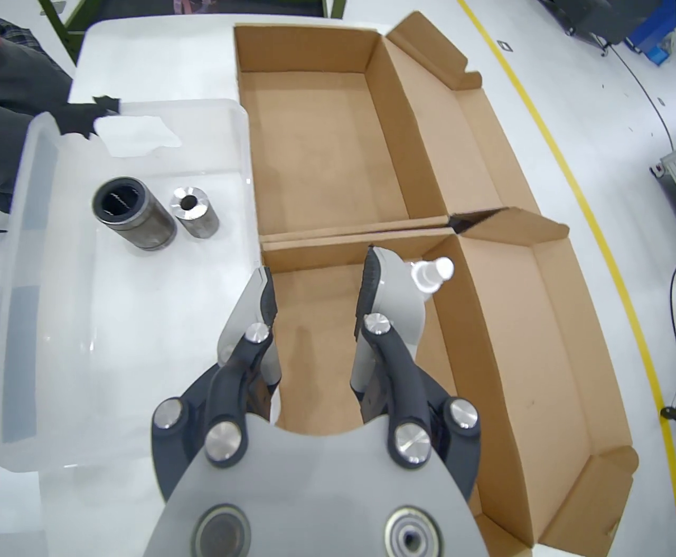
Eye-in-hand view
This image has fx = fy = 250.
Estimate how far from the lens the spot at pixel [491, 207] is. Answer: Approximately 37.8 cm
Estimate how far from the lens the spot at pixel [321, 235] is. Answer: Approximately 25.2 cm
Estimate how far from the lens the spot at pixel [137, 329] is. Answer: Approximately 26.3 cm
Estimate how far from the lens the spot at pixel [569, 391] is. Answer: Approximately 31.4 cm
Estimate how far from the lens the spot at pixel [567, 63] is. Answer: Approximately 185.1 cm
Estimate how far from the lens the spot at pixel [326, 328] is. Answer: Approximately 29.1 cm
